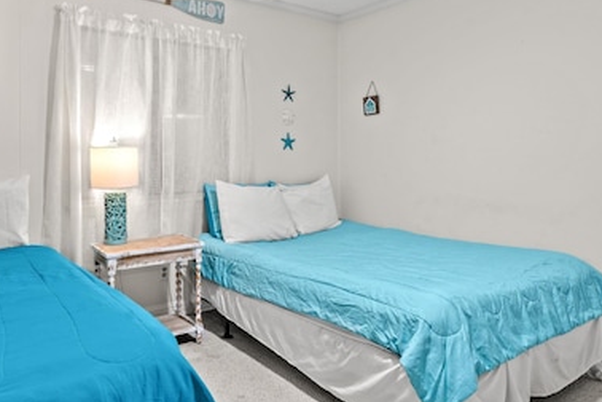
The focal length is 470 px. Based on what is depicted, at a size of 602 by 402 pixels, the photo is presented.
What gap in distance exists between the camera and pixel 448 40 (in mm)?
3515

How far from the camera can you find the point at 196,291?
306 cm

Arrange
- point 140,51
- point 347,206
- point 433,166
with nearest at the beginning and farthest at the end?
point 140,51, point 433,166, point 347,206

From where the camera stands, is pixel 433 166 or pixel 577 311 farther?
pixel 433 166

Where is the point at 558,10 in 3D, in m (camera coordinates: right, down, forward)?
(1.56, -1.17, 2.96)

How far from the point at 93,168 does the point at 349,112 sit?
7.76 feet

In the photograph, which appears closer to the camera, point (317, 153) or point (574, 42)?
point (574, 42)

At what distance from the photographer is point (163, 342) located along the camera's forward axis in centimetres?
139

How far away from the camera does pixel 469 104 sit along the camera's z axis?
3.44 m

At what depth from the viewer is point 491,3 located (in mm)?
3252

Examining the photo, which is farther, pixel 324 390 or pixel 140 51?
pixel 140 51

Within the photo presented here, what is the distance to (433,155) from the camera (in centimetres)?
369

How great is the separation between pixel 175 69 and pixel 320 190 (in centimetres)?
150

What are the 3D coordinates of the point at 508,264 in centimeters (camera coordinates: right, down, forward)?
(107, 32, 260)

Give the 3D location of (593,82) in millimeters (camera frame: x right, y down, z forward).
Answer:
(1681, -699, 2855)

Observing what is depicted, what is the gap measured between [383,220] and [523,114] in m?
1.40

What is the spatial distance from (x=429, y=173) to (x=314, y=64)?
141cm

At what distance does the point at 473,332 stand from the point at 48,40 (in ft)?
9.34

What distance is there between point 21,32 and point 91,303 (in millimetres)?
1988

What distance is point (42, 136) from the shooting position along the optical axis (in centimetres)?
279

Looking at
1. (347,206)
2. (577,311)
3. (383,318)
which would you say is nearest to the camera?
(383,318)

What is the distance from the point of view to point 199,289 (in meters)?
3.05

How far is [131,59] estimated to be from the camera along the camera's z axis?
306 centimetres
